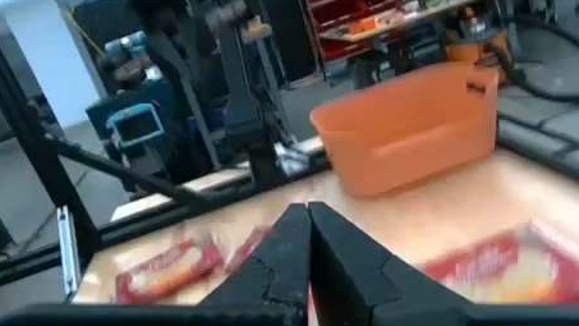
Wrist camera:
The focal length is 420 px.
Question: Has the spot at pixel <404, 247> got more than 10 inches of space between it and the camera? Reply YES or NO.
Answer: YES.

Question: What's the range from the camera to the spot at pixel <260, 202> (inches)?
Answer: 28.6 inches.

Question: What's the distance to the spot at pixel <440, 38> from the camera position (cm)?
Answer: 302.0 centimeters.

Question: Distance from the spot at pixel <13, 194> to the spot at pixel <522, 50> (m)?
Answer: 4.358 meters.

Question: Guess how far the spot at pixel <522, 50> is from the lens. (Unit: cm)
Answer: 350.4 centimeters.

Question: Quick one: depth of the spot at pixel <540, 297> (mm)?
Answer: 387 millimeters.

